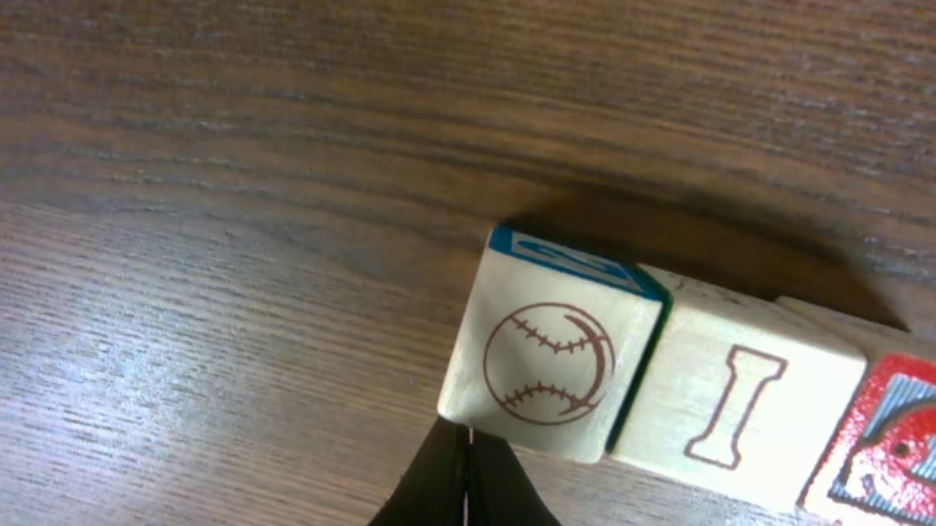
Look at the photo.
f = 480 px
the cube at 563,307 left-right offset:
0.6 inches to the right
